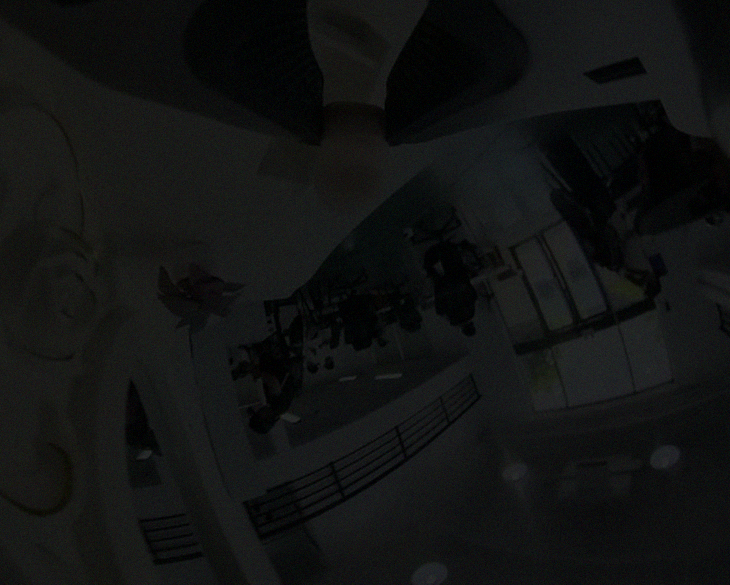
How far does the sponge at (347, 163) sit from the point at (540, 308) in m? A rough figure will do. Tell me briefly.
About 6.3 m.
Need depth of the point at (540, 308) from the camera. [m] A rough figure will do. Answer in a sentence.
I'd say 4.9 m.
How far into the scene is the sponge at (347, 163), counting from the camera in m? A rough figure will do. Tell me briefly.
Roughly 0.1 m.
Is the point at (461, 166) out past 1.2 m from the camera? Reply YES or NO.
YES.
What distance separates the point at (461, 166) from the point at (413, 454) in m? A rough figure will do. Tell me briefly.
5.2 m
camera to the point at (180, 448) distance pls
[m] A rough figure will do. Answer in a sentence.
It's about 0.4 m away.
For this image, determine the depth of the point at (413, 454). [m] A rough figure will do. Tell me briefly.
About 4.4 m.
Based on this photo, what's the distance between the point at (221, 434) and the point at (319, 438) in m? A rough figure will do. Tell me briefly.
Around 2.6 m.
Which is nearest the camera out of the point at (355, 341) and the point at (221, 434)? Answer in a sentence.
That would be the point at (221, 434).
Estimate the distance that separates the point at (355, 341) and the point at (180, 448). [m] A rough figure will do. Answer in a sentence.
They're about 3.3 m apart.
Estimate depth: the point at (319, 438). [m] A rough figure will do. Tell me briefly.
3.6 m or so.
